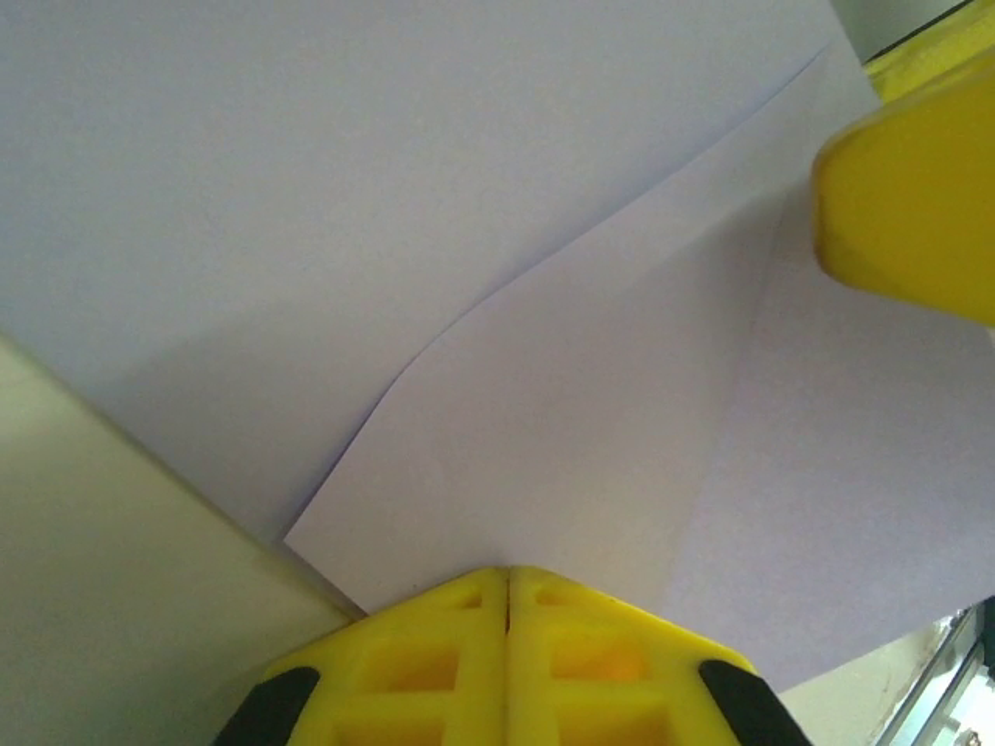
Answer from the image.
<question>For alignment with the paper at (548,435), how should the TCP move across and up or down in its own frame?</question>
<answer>You'd move 0.6 centimeters to the right and 2.2 centimeters up.</answer>
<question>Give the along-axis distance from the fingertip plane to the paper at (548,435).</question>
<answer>Something like 1.2 centimeters.</answer>
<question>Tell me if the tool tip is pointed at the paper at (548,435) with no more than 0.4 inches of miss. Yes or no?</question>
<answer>no</answer>
